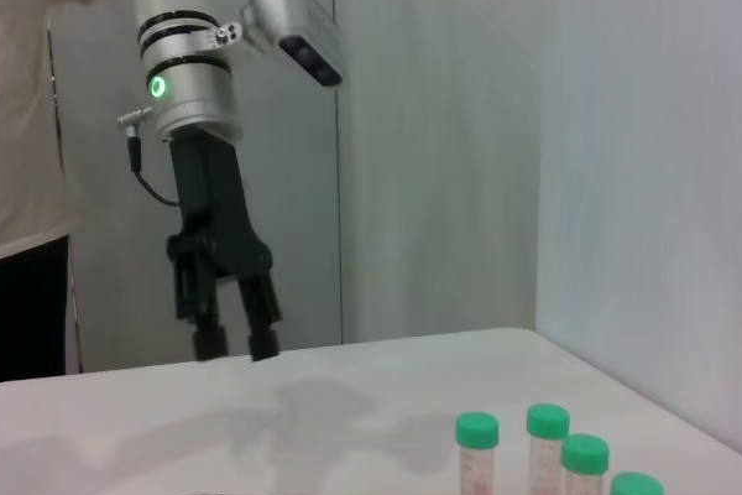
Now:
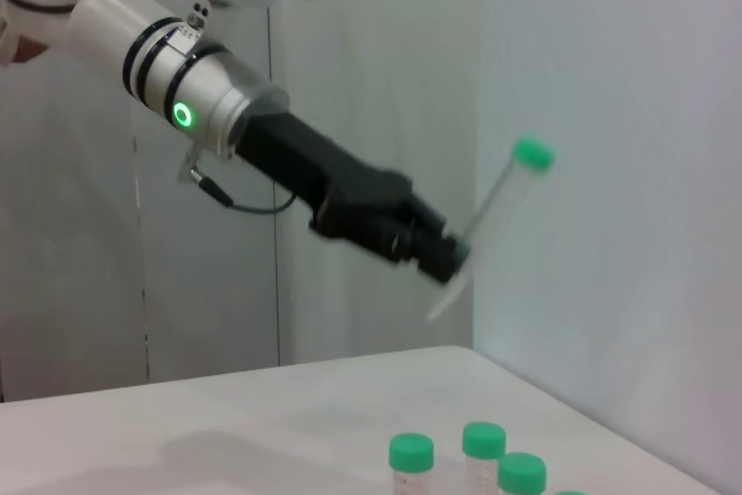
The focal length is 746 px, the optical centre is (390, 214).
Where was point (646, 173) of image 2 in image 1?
[714, 157]
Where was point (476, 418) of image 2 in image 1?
[539, 400]
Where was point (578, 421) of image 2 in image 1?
[640, 404]
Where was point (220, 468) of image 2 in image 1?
[291, 439]
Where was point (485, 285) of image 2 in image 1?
[547, 267]
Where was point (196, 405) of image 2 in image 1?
[266, 379]
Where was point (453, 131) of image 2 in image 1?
[515, 113]
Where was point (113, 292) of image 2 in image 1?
hidden
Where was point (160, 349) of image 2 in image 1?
[228, 324]
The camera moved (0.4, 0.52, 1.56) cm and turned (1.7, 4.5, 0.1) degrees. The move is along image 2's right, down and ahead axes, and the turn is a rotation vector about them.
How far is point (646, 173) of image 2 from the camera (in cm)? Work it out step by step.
In image 1: (714, 157)
Lens distortion: small
With the camera's turn undone = (714, 157) rotated by (-1.7, -4.5, -0.1) degrees = (646, 180)
Disparity in y = 180 - 173 = 7 px, too small to triangulate
Estimated depth ≈ 65.4 cm
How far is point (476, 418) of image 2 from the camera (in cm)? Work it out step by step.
In image 1: (539, 400)
Lens distortion: small
With the camera's turn undone = (539, 400) rotated by (-1.7, -4.5, -0.1) degrees = (480, 421)
Disparity in x = 480 - 476 = 4 px, too small to triangulate
Estimated depth ≈ 74.6 cm
